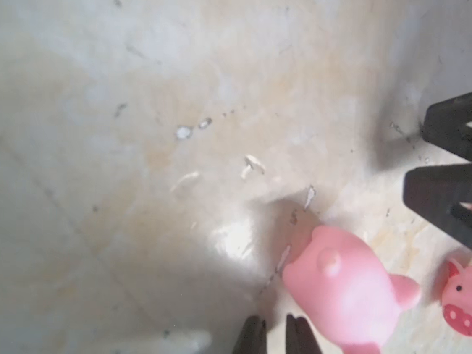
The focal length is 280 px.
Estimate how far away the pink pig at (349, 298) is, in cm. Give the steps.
Actual size ≈ 2.6 cm
Opposite edges: (321, 334), (379, 260)
Apparent size = √((379 − 321)² + (334 − 260)²) = 94 px
Distance from the camera = focal length × actual size / apparent size = 280 × 2.6 / 94 = 7.7 cm
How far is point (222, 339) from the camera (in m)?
0.088
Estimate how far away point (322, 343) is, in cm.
11.4
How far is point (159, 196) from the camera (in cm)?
7.1
